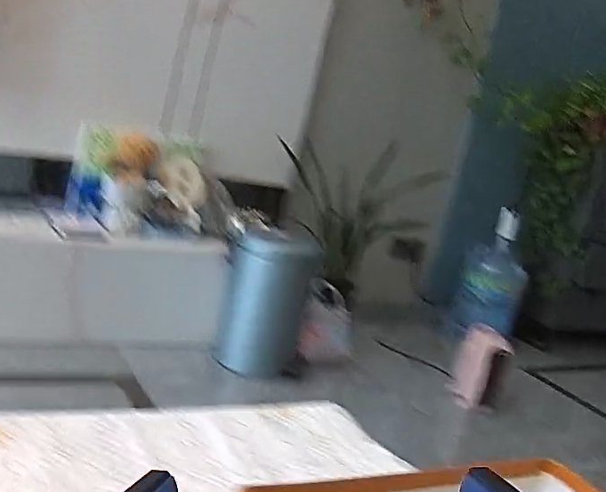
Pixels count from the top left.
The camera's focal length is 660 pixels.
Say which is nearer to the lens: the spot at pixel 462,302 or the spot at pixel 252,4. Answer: the spot at pixel 252,4
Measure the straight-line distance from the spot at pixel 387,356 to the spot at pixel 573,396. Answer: about 0.7 meters
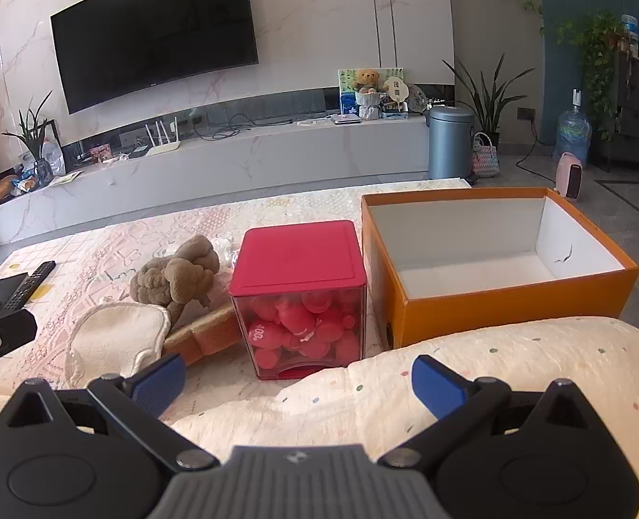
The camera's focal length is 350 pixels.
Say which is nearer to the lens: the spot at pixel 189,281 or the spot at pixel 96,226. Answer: the spot at pixel 189,281
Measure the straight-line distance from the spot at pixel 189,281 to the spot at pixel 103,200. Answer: about 1.9 meters
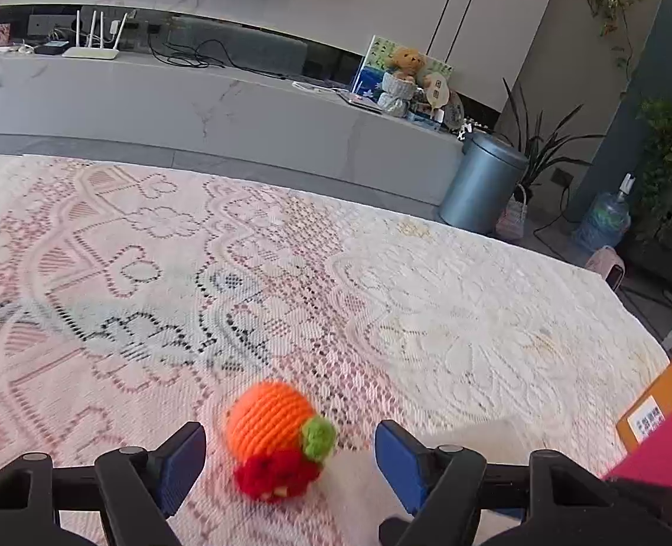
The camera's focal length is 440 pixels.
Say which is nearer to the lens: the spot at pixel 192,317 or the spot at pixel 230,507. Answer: the spot at pixel 230,507
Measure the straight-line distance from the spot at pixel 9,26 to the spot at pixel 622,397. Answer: about 2.1 meters
